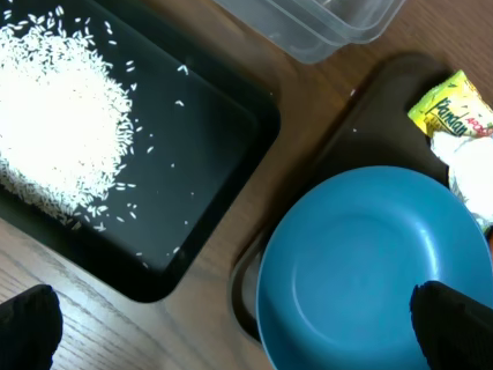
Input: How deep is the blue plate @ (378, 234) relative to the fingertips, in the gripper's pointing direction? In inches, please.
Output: ~8.3 inches
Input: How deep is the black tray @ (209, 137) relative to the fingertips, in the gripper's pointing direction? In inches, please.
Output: ~9.2 inches
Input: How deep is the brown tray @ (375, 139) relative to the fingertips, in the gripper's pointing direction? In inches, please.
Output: ~10.0 inches
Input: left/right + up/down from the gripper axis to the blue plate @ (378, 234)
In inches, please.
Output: Right: 5.2 inches / down: 5.1 inches
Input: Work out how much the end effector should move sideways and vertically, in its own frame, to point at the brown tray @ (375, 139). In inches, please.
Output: Right: 5.2 inches / down: 2.1 inches
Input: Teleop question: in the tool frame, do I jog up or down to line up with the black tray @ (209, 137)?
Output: Down
